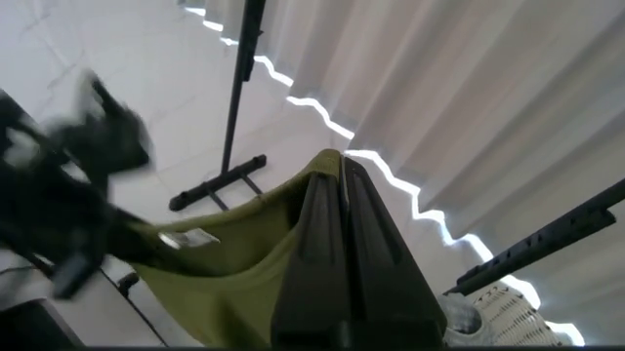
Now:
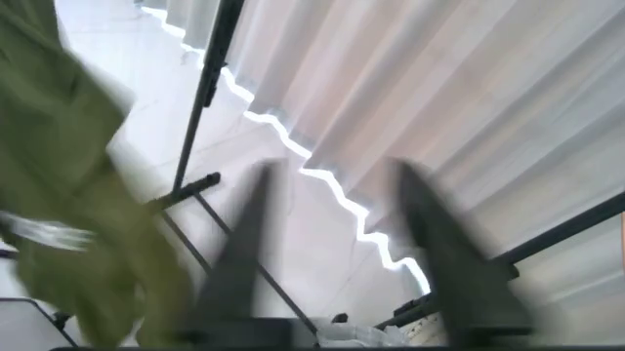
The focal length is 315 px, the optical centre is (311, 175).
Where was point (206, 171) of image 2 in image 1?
[252, 154]
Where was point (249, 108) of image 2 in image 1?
[290, 93]
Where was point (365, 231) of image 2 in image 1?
[420, 210]
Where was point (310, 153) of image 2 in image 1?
[352, 134]
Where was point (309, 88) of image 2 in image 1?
[349, 64]
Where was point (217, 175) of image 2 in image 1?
[263, 157]
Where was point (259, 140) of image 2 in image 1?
[302, 124]
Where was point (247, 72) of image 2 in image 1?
[285, 58]
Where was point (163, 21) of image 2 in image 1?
[203, 19]
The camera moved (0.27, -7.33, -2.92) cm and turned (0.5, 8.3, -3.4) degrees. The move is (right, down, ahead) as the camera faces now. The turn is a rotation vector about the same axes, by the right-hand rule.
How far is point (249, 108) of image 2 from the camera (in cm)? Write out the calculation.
In image 1: (290, 93)
Lens distortion: small
With the camera's turn undone = (290, 93) rotated by (-0.5, -8.3, 3.4) degrees = (248, 92)
Shift in y = 92 - 108 = -16 px
Pixels from centre = 92 - 175 = -83 px
Depth = (focal length × move down - pixels from centre × move ahead) / shift = (315 × (-7.33) - (-83) × (-2.92)) / (-16) = (-2308.95 - 242.36) / (-16) = -2551.31 / (-16) = 159.5 cm
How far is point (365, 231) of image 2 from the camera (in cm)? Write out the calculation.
In image 1: (420, 210)
Lens distortion: small
With the camera's turn undone = (420, 210) rotated by (-0.5, -8.3, 3.4) degrees = (369, 216)
Shift in y = 216 - 231 = -15 px
Pixels from centre = 216 - 175 = 41 px
Depth = (focal length × move down - pixels from centre × move ahead) / shift = (315 × (-7.33) - 41 × (-2.92)) / (-15) = (-2308.95 - (-119.72)) / (-15) = -2189.23 / (-15) = 145.9 cm
